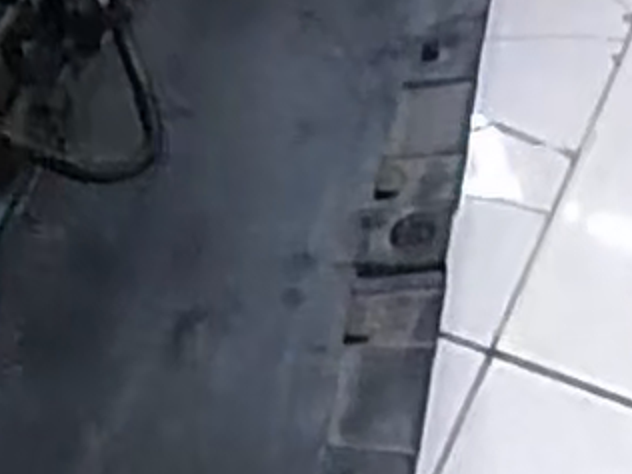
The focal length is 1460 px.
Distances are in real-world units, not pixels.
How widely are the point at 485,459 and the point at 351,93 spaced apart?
23.7 cm

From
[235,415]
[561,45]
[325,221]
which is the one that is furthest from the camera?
[561,45]

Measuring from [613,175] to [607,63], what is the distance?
0.337 ft

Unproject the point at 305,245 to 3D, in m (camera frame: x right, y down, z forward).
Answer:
(-0.005, 0.004, 0.728)

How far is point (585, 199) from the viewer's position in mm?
807

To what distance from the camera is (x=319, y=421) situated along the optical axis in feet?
2.131

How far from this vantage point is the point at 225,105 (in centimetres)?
77.7

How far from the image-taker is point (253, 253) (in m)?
0.727

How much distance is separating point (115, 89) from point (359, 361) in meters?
0.190

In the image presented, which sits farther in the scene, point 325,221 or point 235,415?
point 325,221

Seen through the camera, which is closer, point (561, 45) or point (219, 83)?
point (219, 83)

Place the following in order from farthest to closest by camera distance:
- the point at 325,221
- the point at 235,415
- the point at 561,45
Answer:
the point at 561,45 > the point at 325,221 > the point at 235,415

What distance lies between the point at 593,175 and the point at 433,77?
10.7 centimetres

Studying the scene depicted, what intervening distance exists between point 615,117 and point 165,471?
0.360m

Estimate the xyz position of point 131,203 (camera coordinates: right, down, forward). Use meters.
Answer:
(-0.091, -0.017, 0.732)

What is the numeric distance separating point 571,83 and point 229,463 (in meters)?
0.352

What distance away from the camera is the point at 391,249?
2.338 ft

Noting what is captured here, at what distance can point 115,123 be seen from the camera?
2.388 feet

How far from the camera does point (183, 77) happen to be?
0.771 meters

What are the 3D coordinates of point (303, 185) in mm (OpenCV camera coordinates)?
(-7, -27, 753)

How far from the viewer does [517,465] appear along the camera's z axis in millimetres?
670

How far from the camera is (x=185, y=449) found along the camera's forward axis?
2.130 ft

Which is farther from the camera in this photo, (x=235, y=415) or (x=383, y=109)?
(x=383, y=109)
